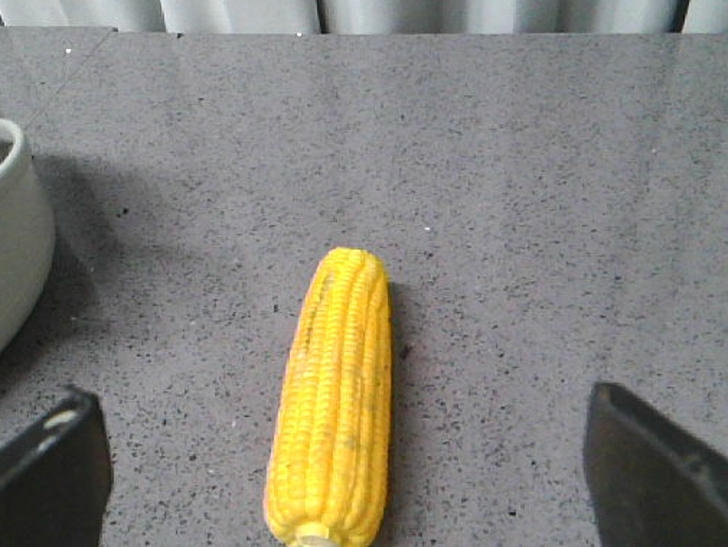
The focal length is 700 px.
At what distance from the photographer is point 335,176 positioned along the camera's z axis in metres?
0.49

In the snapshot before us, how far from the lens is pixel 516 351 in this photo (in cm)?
37.2

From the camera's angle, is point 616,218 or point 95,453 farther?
point 616,218

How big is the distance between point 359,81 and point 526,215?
204mm

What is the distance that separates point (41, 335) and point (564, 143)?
1.173 feet

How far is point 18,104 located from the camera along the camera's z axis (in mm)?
586

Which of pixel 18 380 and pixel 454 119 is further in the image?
pixel 454 119

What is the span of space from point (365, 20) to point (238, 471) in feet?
1.43

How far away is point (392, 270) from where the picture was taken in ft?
1.38

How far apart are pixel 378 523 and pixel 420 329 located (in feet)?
0.40

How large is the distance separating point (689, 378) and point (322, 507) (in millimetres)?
196

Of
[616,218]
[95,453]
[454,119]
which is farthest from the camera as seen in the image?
[454,119]

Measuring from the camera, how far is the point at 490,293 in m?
0.40

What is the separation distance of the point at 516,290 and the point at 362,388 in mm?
133

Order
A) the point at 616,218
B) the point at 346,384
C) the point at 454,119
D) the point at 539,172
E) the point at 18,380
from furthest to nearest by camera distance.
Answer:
the point at 454,119 → the point at 539,172 → the point at 616,218 → the point at 18,380 → the point at 346,384

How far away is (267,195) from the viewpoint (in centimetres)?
47.7

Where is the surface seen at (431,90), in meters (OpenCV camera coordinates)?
(0.053, -0.144, 0.553)

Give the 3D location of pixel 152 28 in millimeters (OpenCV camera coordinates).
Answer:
(-207, -239, 677)

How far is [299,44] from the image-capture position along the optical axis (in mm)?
622

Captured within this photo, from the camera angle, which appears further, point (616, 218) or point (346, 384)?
point (616, 218)

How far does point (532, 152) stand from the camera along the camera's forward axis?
1.597 ft

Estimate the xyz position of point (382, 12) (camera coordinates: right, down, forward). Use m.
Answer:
(0.017, -0.232, 0.620)

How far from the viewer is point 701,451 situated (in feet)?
0.30
